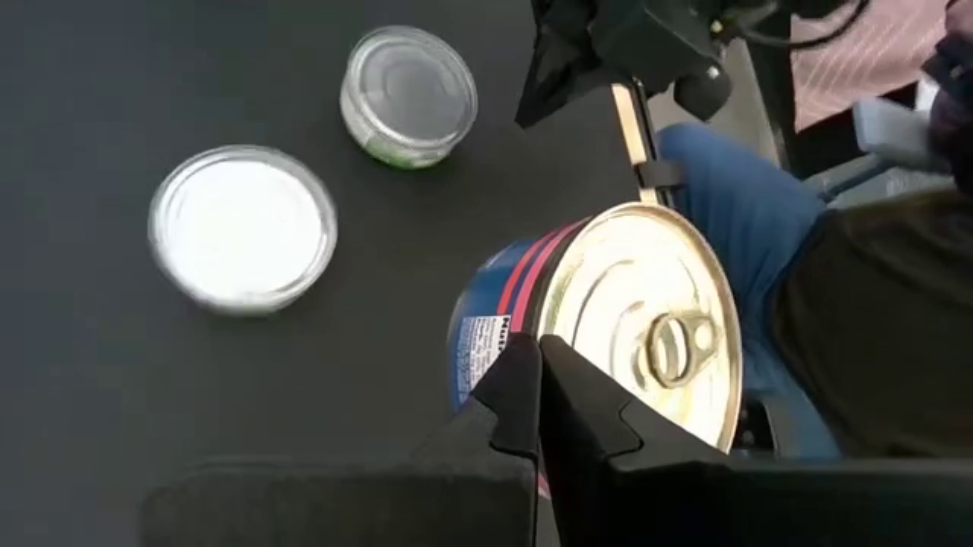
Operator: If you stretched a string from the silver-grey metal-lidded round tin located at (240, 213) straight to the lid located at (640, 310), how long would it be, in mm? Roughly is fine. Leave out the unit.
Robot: 210
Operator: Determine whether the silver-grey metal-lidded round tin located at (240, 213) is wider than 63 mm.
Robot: yes
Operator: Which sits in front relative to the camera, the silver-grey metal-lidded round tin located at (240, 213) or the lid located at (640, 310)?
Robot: lid
